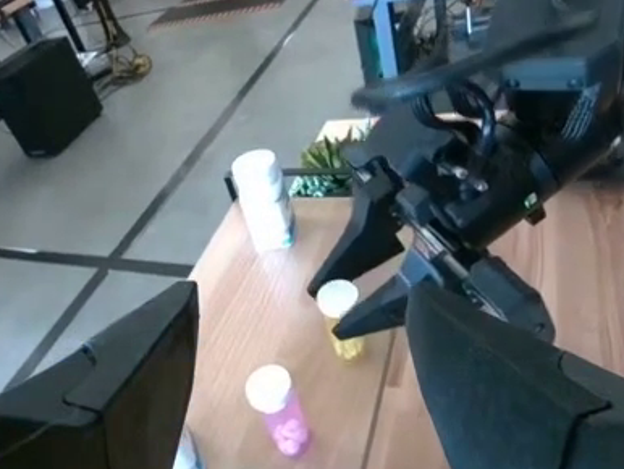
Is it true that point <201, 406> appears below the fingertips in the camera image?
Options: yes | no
yes
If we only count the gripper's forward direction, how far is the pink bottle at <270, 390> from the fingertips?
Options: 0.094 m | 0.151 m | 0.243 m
0.151 m
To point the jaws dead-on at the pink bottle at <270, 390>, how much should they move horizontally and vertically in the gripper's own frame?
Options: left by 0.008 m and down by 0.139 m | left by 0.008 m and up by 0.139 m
left by 0.008 m and down by 0.139 m
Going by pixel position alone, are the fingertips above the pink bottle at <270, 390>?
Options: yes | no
yes
